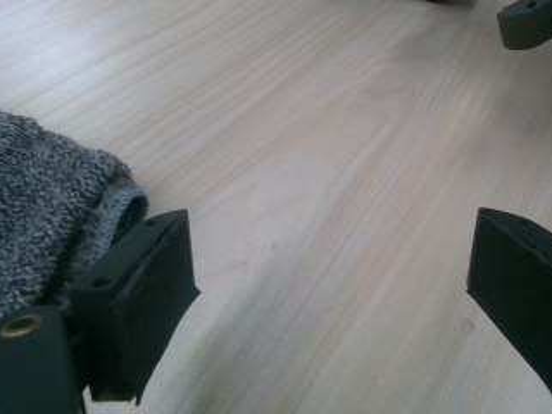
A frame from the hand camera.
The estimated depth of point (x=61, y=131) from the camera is 0.178 m.
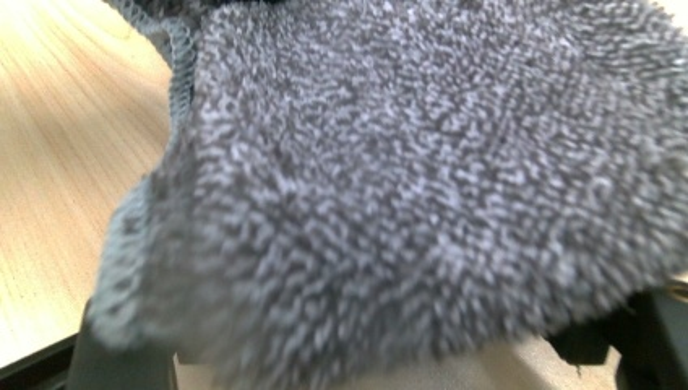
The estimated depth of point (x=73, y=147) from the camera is 0.128 m.
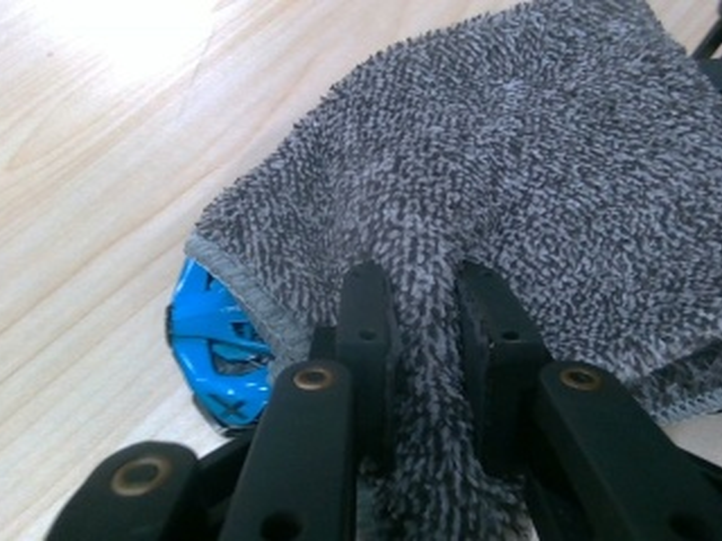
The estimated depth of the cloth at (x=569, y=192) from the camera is 0.100 m.
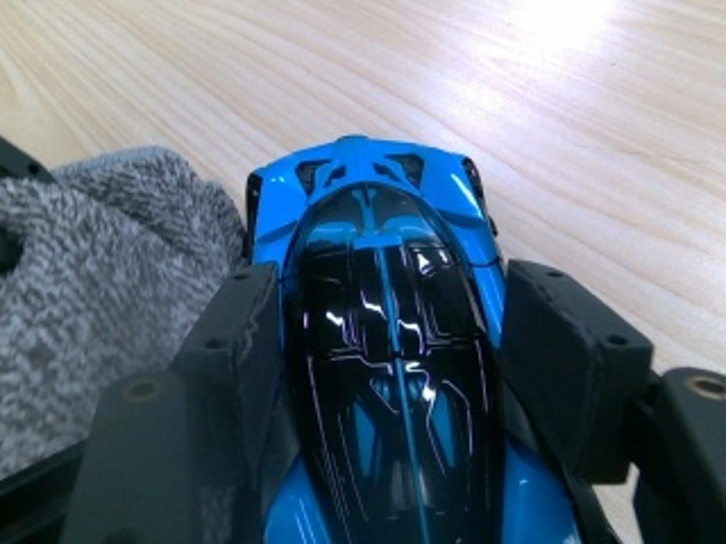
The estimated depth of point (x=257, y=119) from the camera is 0.196 m.
